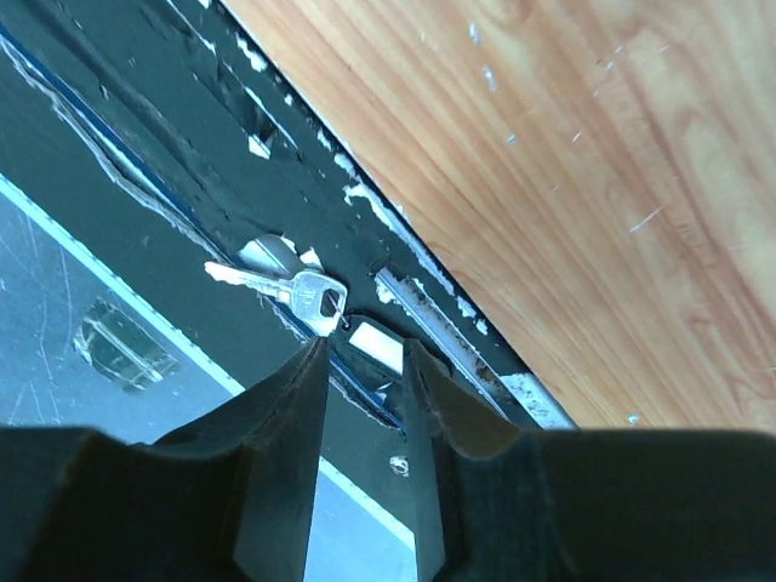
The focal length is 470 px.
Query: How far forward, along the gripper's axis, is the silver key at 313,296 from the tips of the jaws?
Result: about 29mm
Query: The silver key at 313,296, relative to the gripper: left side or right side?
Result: left
